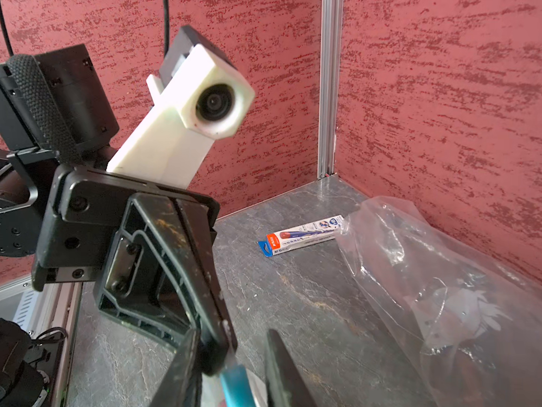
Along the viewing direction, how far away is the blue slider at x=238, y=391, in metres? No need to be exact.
0.09 m
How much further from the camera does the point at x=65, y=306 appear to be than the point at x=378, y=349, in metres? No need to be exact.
0.07 m
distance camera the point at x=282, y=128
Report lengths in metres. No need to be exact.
0.70 m
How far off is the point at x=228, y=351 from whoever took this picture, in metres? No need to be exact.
0.09 m
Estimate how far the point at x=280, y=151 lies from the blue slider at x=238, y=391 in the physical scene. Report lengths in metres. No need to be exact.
0.68 m
